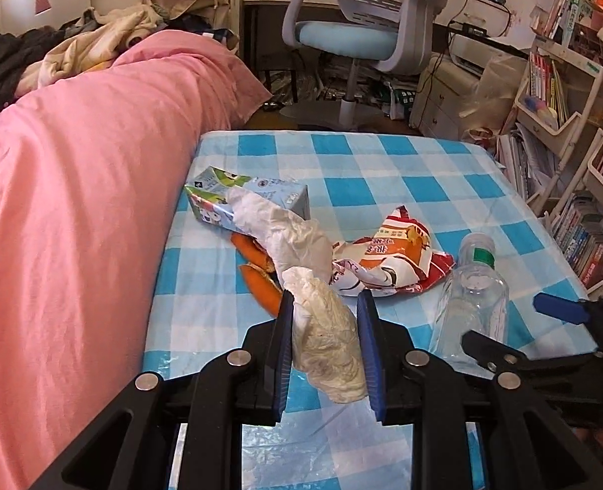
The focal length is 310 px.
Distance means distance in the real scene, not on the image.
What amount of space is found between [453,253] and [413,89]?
136.7 cm

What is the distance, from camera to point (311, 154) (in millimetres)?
423

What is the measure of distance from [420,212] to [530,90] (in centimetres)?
85.8

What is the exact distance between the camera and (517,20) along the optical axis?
0.856m

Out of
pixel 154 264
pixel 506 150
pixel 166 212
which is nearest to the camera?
pixel 154 264

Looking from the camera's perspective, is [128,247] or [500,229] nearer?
[128,247]

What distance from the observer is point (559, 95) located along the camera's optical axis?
0.622 m

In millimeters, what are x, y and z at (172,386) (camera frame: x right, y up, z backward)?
(-36, -39, -73)

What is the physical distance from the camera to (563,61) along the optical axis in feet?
1.924

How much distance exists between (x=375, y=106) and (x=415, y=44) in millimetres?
997

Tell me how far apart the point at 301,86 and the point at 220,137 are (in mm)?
1174

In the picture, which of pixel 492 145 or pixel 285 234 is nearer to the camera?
pixel 285 234

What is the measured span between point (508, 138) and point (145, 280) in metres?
1.125

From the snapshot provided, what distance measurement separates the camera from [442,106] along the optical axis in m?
1.112

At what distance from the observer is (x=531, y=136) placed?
2.644ft

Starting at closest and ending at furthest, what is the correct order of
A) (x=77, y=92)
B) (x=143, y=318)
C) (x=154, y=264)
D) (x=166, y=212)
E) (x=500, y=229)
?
(x=143, y=318) < (x=154, y=264) < (x=166, y=212) < (x=500, y=229) < (x=77, y=92)

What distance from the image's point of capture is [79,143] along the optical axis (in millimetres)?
323

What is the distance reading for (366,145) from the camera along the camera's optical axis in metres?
0.453

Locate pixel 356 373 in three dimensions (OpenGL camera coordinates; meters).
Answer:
(0.019, -0.048, -0.105)

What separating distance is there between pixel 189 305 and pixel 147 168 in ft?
0.577

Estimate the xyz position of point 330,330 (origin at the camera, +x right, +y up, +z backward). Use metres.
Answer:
(0.010, -0.031, -0.108)

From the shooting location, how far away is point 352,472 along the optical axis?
0.557 ft
